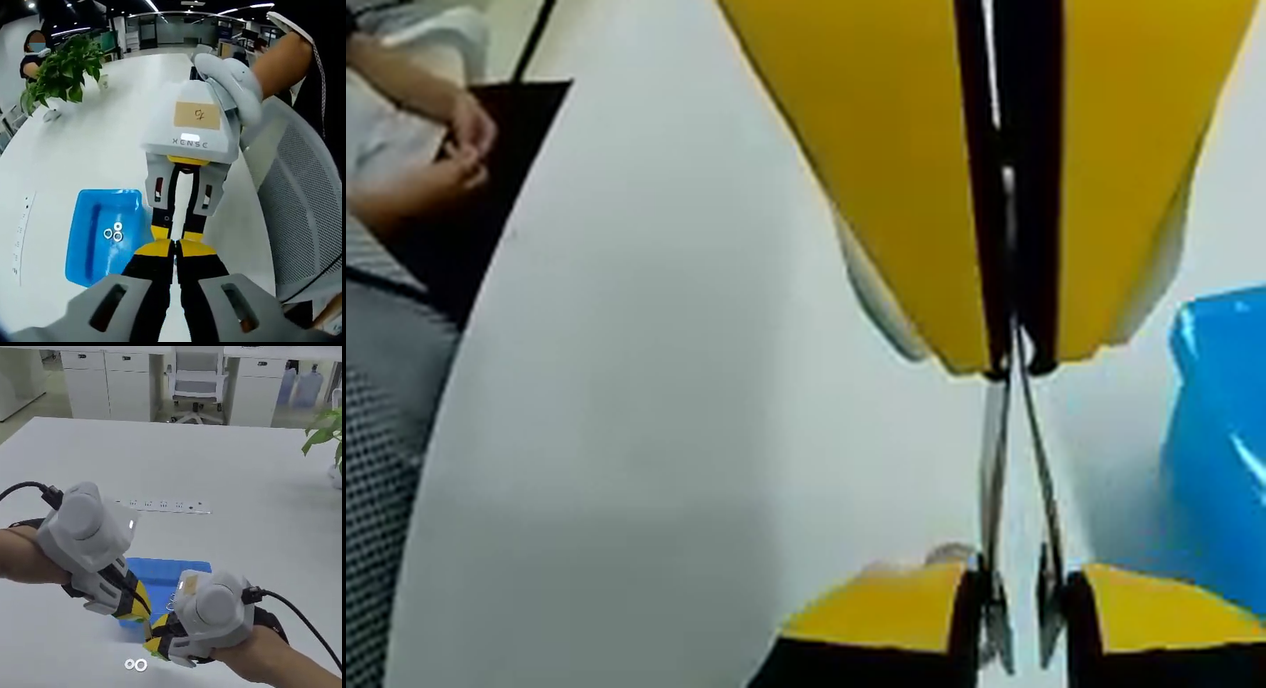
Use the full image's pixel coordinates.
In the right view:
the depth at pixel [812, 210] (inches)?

11.3

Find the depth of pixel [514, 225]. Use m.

0.312

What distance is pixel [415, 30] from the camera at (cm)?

88.6

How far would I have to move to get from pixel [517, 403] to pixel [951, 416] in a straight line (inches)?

5.7

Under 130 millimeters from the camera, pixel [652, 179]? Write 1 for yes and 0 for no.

0

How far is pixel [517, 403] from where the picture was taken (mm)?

246

